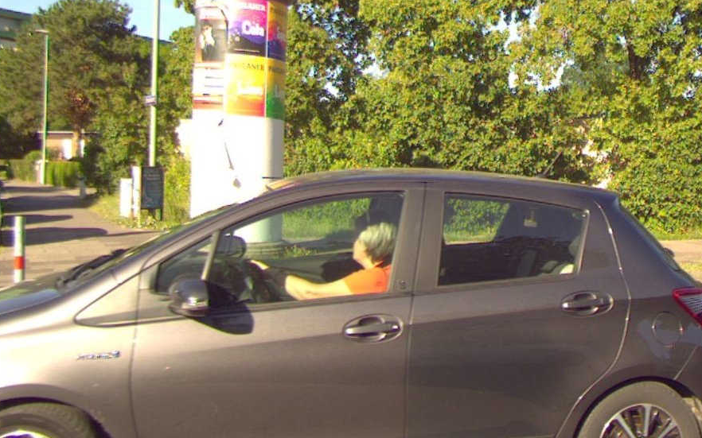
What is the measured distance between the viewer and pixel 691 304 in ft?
11.0

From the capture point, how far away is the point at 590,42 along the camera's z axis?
1851 centimetres

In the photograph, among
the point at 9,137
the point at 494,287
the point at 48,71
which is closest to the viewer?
the point at 494,287

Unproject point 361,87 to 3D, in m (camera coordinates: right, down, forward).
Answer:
(0.27, -2.92, 18.06)

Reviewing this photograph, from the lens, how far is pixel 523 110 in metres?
16.9

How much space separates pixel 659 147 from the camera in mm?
15975

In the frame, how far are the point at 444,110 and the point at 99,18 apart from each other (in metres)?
42.8

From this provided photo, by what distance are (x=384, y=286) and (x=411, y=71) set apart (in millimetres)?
13460

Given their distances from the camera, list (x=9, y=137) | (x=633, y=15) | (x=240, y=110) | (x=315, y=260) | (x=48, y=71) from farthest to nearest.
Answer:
(x=9, y=137) > (x=48, y=71) > (x=633, y=15) > (x=240, y=110) > (x=315, y=260)

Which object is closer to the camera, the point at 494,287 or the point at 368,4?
the point at 494,287

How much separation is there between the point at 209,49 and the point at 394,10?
6862 millimetres

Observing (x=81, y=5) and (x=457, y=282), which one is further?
(x=81, y=5)

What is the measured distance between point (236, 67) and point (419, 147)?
627 centimetres

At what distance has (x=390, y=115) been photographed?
1708 centimetres

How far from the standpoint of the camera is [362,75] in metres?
20.2

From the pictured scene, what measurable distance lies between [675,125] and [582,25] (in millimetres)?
2844

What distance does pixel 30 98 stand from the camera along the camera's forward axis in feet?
179

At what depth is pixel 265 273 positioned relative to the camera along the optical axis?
10.2 ft

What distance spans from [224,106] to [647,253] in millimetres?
8950

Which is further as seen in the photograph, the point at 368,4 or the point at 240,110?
the point at 368,4

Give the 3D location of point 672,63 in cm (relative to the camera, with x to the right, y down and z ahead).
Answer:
(659, -305, 1530)

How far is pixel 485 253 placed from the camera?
10.9 feet

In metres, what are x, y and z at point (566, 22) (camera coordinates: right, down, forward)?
(4.50, -3.95, 15.81)
